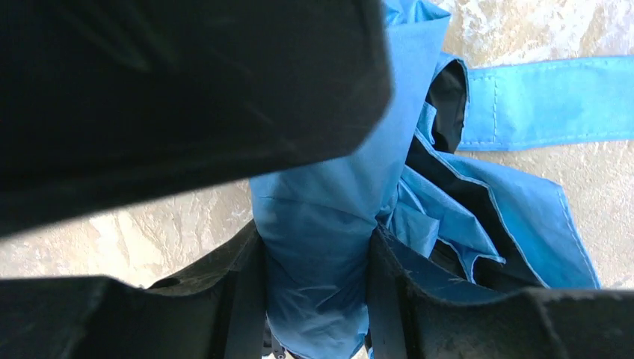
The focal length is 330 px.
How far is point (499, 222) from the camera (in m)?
0.121
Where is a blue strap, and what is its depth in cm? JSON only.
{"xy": [553, 102], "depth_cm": 10.7}
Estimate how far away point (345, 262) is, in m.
0.112
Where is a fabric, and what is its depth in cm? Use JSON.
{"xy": [458, 202], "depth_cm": 12.4}
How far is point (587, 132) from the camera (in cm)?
10.9
